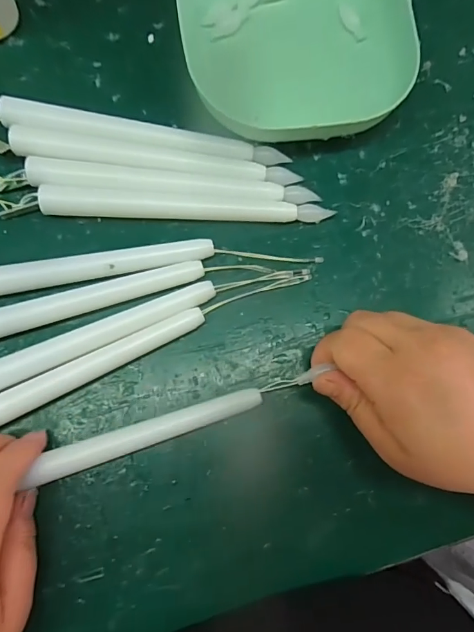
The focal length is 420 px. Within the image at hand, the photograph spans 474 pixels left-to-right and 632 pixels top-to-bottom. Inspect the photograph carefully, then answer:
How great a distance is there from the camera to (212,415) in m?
0.245

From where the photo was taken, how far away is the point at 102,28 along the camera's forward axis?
0.305m

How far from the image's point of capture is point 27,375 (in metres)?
0.249

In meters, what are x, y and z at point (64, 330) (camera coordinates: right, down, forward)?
(-0.101, 0.010, 0.256)

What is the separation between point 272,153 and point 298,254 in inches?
2.64

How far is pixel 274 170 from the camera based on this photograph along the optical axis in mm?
274

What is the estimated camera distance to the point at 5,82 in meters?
0.294

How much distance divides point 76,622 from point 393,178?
12.93 inches

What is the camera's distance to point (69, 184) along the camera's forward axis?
0.867ft

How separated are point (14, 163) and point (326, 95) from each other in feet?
0.674

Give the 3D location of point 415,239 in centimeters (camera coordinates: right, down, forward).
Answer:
(11.8, -4.9, 27.4)

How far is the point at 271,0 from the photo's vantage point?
30.7cm

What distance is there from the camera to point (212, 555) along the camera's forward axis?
9.11 inches

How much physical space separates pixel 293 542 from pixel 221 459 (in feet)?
0.212

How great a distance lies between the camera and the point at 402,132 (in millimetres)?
292

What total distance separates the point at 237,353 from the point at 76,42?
0.234 metres

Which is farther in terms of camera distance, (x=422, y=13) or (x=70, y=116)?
(x=422, y=13)

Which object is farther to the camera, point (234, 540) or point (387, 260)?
point (387, 260)

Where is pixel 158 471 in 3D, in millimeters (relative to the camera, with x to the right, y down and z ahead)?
(-45, 92, 242)

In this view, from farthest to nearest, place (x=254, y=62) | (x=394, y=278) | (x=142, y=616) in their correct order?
(x=254, y=62), (x=394, y=278), (x=142, y=616)

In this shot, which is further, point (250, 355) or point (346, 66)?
point (346, 66)

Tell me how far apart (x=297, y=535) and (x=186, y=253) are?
180mm

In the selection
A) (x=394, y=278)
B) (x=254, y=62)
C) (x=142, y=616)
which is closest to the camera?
(x=142, y=616)
